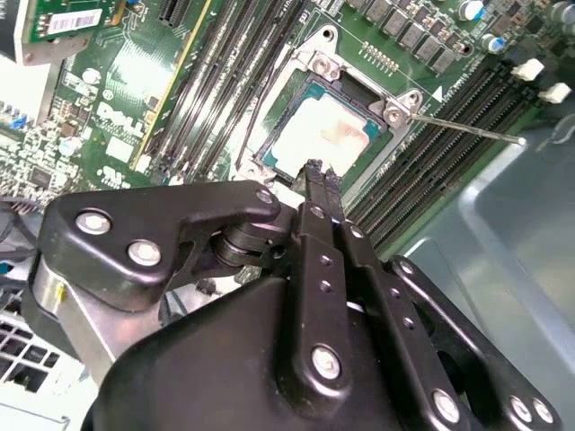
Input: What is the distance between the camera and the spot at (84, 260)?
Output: 6.5 centimeters
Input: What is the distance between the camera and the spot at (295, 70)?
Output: 18.1 centimeters
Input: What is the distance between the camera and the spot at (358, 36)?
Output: 17.2 centimeters
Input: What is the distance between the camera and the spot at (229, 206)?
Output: 10.0 centimeters
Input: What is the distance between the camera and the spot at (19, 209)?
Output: 23.6 centimeters
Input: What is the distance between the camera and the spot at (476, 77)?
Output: 17.8 centimeters
